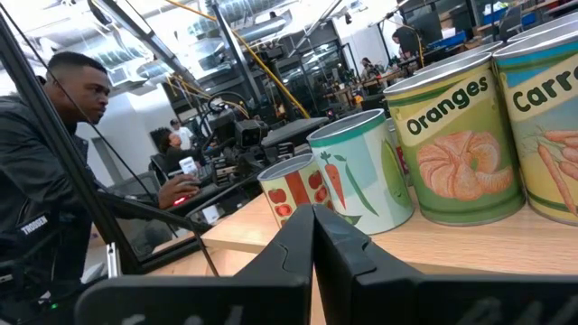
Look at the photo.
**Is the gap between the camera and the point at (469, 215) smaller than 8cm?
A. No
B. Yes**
A. No

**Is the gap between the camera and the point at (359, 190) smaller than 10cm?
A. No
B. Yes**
A. No

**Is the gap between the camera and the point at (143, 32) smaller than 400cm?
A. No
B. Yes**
B. Yes

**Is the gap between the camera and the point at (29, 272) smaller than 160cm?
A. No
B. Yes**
B. Yes

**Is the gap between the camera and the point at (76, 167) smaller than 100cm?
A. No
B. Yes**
B. Yes

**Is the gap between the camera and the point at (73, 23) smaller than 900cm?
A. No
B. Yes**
B. Yes

